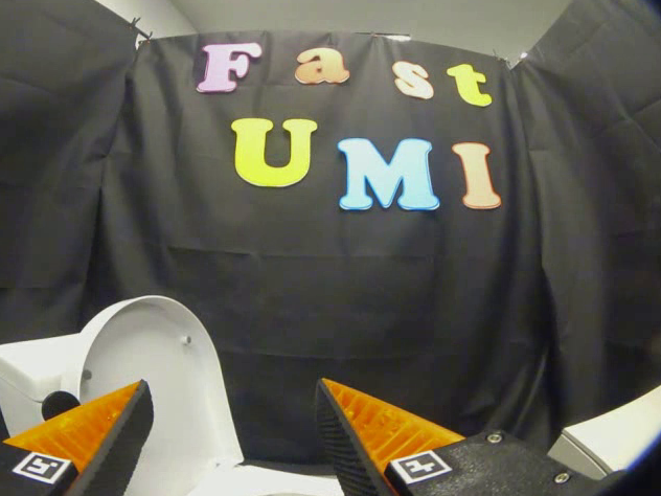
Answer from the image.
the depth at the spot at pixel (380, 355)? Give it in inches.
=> Approximately 44.2 inches
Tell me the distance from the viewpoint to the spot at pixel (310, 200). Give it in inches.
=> Approximately 46.1 inches
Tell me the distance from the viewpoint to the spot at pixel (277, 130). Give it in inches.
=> Approximately 47.2 inches
